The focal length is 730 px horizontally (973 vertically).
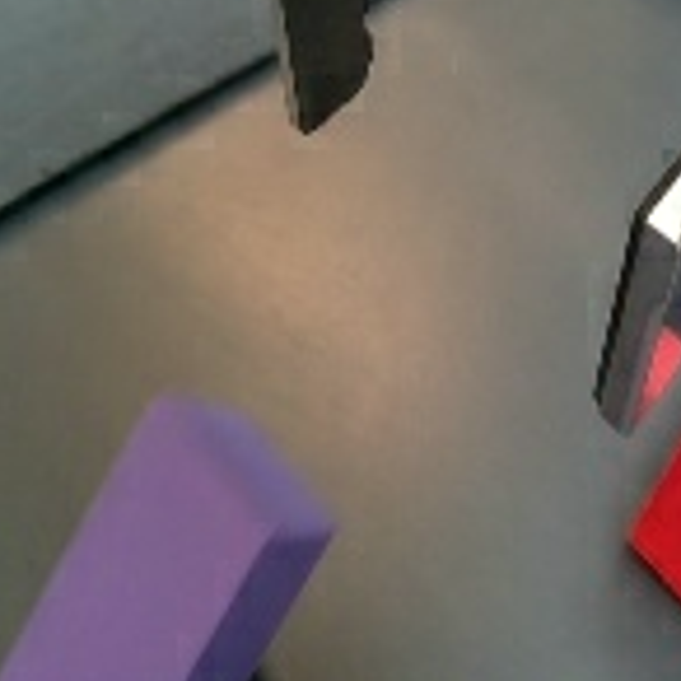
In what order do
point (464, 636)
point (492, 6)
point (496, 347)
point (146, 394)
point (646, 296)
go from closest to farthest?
point (646, 296) < point (464, 636) < point (146, 394) < point (496, 347) < point (492, 6)

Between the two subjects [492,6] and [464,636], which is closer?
[464,636]

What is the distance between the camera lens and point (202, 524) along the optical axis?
128 millimetres

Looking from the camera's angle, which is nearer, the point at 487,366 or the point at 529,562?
the point at 529,562

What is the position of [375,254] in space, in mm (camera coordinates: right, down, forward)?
(14, -26, 292)

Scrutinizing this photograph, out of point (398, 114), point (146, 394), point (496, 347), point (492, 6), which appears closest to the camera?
point (146, 394)

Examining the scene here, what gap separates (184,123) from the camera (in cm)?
31.7

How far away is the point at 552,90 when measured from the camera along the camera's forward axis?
360mm

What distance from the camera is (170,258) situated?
0.279 metres

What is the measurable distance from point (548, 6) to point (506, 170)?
0.382ft

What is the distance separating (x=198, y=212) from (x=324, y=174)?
0.054 metres

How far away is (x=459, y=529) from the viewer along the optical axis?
234 mm

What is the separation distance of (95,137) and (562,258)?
0.623 ft

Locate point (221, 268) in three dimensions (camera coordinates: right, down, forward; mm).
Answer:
(-44, -20, 280)

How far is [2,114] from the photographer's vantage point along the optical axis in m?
0.276

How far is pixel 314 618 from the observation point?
0.215 meters

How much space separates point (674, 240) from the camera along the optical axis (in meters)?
0.100

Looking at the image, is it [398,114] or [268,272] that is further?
[398,114]

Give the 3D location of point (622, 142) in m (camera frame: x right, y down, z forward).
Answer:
(0.138, -0.073, 0.345)

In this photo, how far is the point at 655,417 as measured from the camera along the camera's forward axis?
0.263 metres

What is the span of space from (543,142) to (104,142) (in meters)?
0.192

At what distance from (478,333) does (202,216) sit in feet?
0.368

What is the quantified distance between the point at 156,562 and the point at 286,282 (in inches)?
6.13
